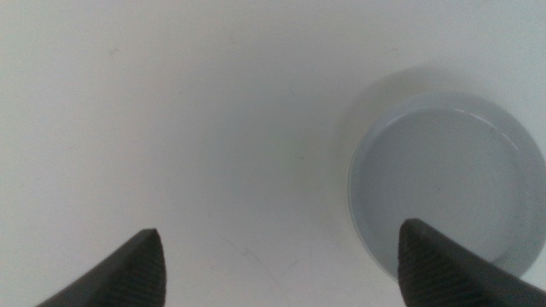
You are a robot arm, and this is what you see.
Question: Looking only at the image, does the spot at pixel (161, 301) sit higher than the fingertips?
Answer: no

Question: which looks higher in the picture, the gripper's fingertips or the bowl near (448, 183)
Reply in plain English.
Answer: The bowl near (448, 183) is higher in the picture.

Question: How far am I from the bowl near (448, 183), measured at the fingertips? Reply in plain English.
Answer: roughly 0.289 metres

